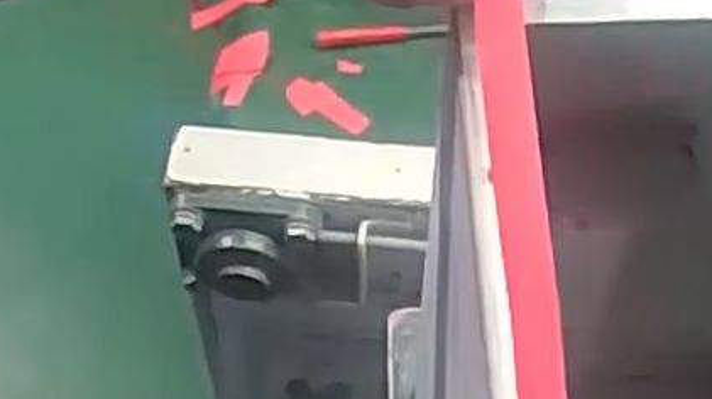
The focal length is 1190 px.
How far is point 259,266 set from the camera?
2.379 ft

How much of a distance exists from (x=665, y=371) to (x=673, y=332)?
0.02 metres

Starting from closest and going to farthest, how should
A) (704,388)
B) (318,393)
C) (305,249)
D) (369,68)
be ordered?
(704,388) → (305,249) → (369,68) → (318,393)

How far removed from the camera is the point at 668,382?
643 mm

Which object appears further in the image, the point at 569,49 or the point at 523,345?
the point at 569,49

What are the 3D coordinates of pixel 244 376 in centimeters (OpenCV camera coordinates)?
(-8.5, 13.4, 89.8)

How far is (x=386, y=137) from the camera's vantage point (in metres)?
0.75

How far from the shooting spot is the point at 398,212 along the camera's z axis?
0.71 meters

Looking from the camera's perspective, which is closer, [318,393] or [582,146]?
[582,146]

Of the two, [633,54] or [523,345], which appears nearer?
[523,345]

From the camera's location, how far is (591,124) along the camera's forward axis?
0.45 m

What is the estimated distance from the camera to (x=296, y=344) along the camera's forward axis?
0.85 meters

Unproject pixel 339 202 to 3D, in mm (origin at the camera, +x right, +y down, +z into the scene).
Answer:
(-10, 2, 720)

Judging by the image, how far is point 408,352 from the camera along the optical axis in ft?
2.20

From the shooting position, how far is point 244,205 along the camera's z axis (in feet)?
2.34

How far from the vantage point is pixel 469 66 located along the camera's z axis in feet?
1.25

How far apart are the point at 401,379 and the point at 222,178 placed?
17.3cm

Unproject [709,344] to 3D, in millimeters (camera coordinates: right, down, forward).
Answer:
(188, 77, 630)

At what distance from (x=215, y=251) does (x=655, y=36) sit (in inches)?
14.80

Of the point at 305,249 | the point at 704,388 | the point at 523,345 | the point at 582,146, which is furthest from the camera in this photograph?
the point at 305,249

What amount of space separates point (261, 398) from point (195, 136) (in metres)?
0.27

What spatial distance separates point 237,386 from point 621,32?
0.58m
